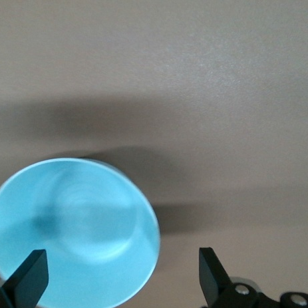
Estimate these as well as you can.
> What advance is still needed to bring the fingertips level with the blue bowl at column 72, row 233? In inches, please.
Estimated 2.2 inches.
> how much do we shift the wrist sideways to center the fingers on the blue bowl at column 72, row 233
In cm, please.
It comes to 4.7 centimeters left.
